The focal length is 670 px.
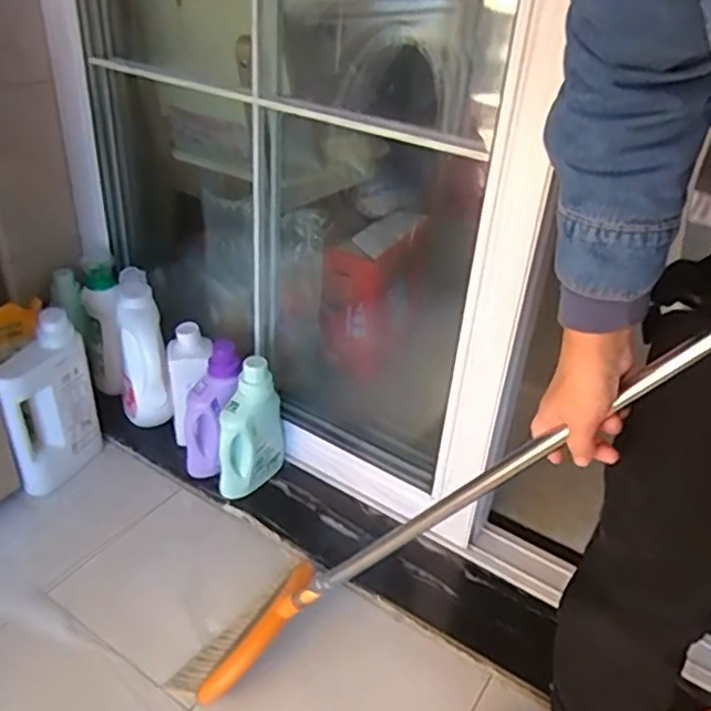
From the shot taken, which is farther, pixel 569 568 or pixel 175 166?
pixel 175 166

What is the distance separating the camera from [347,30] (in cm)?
139.2

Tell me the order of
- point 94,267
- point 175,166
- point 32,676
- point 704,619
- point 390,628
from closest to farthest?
point 704,619 → point 32,676 → point 390,628 → point 94,267 → point 175,166

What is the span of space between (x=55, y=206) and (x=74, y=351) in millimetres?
372

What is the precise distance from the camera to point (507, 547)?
41.94 inches

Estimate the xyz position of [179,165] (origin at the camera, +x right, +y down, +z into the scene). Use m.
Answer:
(-0.379, -0.410, 1.450)

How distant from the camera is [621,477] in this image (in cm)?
58.1

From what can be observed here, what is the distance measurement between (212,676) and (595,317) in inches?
25.37

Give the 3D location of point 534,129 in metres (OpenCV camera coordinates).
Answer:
(0.199, -0.253, 0.749)

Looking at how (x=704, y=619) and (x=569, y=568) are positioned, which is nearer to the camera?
(x=704, y=619)

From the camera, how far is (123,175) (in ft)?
4.264

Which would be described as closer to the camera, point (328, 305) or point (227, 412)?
point (227, 412)

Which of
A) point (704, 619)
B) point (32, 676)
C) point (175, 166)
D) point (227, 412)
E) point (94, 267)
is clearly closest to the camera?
point (704, 619)

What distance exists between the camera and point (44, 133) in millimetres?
1219

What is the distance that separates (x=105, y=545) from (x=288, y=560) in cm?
29.0

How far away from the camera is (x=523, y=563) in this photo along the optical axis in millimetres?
1051

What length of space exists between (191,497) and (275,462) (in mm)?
153

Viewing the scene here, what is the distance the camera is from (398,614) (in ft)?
3.223

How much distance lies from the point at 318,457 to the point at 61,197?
2.357ft

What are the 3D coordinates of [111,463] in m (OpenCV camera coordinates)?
(-0.433, 0.191, 1.190)

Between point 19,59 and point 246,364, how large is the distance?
2.132ft

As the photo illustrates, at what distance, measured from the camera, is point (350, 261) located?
1.335 metres

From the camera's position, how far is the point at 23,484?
1098mm
